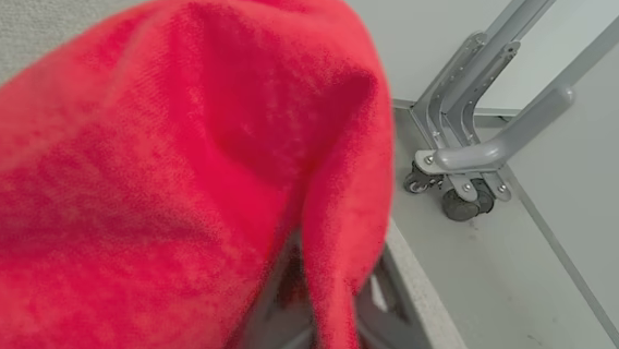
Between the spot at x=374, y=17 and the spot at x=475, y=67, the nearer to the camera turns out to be the spot at x=374, y=17.
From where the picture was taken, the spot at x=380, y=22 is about 76 centimetres away.
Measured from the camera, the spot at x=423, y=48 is 84 centimetres away.
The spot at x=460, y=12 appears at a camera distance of 81 centimetres.
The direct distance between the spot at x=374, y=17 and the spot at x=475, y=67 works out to 27 centimetres.
